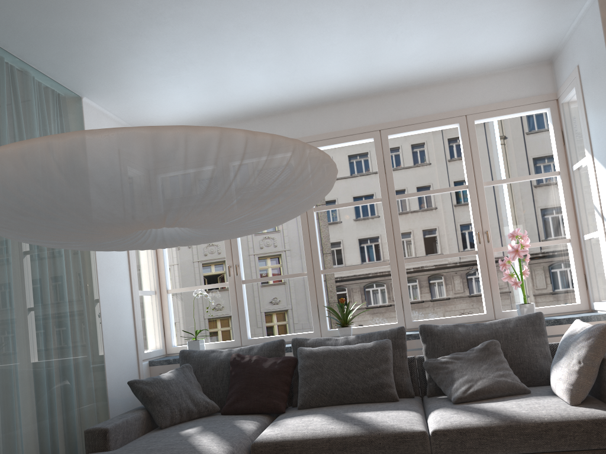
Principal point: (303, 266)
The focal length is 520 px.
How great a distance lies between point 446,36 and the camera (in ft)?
11.5

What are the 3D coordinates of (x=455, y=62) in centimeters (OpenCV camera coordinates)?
(115, -153, 394)

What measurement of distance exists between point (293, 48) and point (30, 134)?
5.67 ft

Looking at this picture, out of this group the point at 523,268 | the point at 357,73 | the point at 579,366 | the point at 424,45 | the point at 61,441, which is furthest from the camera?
the point at 523,268

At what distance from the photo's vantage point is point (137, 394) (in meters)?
3.44

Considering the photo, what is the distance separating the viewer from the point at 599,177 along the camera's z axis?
11.5ft

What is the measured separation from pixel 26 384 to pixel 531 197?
53.4 metres

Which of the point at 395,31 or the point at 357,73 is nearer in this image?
the point at 395,31

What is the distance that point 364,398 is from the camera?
3.35 m

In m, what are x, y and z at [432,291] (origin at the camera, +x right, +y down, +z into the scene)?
(13.99, 2.69, 56.61)

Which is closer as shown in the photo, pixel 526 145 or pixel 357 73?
pixel 357 73

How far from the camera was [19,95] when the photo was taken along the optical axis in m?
3.12

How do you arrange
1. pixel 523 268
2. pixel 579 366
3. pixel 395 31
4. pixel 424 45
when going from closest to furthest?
pixel 579 366 < pixel 395 31 < pixel 424 45 < pixel 523 268

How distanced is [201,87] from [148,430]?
244cm

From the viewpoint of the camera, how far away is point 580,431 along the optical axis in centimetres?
253

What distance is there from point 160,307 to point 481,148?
55.4 metres

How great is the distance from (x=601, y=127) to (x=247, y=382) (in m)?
2.85

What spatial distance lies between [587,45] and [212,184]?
3.03 m

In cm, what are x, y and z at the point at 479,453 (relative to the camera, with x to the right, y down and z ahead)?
(88, 94, 261)

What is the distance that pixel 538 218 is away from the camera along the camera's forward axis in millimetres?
49942

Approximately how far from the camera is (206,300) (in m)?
64.0

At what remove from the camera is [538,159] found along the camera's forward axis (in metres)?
50.0

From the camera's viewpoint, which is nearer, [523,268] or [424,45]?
[424,45]
